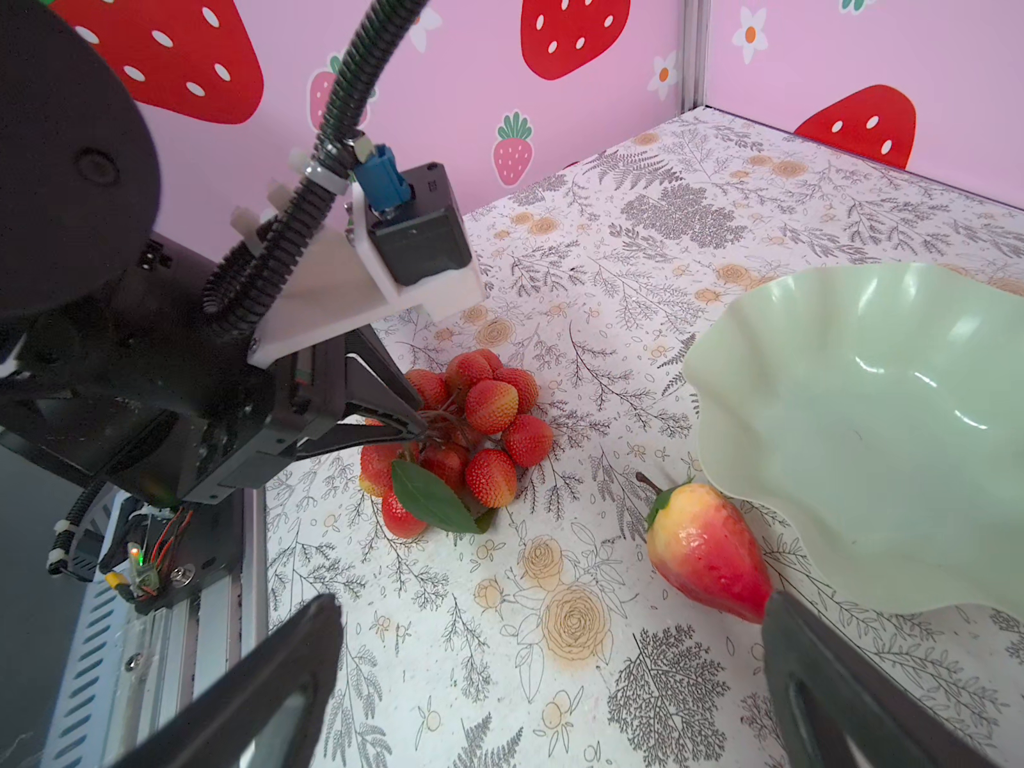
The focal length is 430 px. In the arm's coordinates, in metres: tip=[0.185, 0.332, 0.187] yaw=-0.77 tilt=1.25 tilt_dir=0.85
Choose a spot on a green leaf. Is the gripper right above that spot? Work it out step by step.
Green leaf: at (429, 500)
Going straight down, the gripper lands at: (606, 737)
Offset right in the image ≈ -0.091 m
Offset up in the image ≈ 0.101 m
Image right, in the arm's axes = (cos(yaw), sin(yaw)) = (cos(-0.77), sin(-0.77)) = (0.718, -0.696)
Image up, in the arm's axes = (-sin(yaw), cos(yaw)) = (0.696, 0.718)
Move = offset right × image right + offset up × image up = -0.091 × (0.718, -0.696) + 0.101 × (0.696, 0.718) = (0.005, 0.136) m
Target = tip + move = (0.185, 0.332) + (0.005, 0.136) = (0.190, 0.468) m
Length of the move = √(0.005² + 0.136²) = 0.136 m
Lined up (within 0.02 m)? 0.136 ≥ 0.02, so no
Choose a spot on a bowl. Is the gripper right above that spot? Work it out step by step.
Bowl: at (953, 438)
Going straight down, the gripper lands at: (606, 737)
Offset right in the image ≈ 0.237 m
Offset up in the image ≈ 0.131 m
Image right, in the arm's axes = (cos(yaw), sin(yaw)) = (cos(-0.77), sin(-0.77)) = (0.718, -0.696)
Image up, in the arm's axes = (-sin(yaw), cos(yaw)) = (0.696, 0.718)
Move = offset right × image right + offset up × image up = 0.237 × (0.718, -0.696) + 0.131 × (0.696, 0.718) = (0.261, -0.071) m
Target = tip + move = (0.185, 0.332) + (0.261, -0.071) = (0.446, 0.261) m
Length of the move = √(0.261² + (-0.071)²) = 0.270 m
Lined up (within 0.02 m)? 0.270 ≥ 0.02, so no
